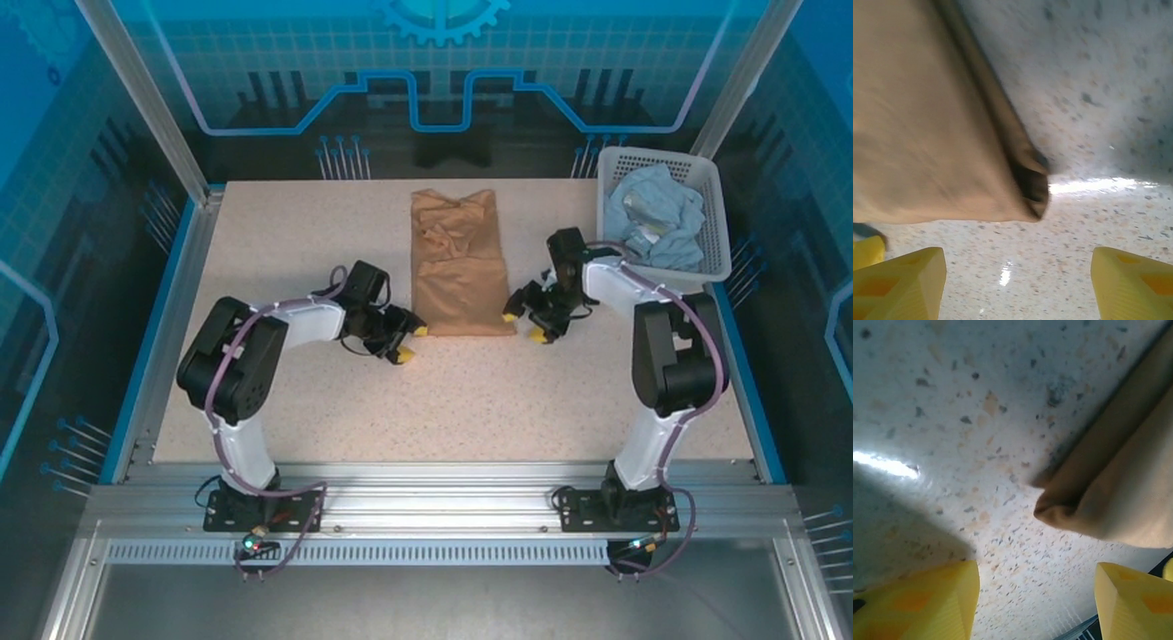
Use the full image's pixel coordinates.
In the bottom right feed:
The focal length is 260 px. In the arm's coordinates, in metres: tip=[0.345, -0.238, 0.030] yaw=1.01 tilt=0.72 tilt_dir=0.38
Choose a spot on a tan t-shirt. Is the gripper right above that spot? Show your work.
Tan t-shirt: at (1153, 467)
Spot straight below the gripper: (1011, 540)
Gap right in the image ≈ 0.040 m
Gap up in the image ≈ 0.037 m
Image right, in the arm's axes = (cos(yaw), sin(yaw)) = (cos(1.01), sin(1.01)) = (0.532, 0.847)
Image up, in the arm's axes = (-sin(yaw), cos(yaw)) = (-0.847, 0.532)
Move = gap right · image right + gap up · image up = 0.040 · (0.532, 0.847) + 0.037 · (-0.847, 0.532) = (-0.010, 0.054) m
Target = tip + move = (0.345, -0.238) + (-0.010, 0.054) = (0.335, -0.184) m
Length of the move = √((-0.010)² + 0.054²) = 0.055 m
Lined up (within 0.02 m)? 0.055 ≥ 0.02, so no
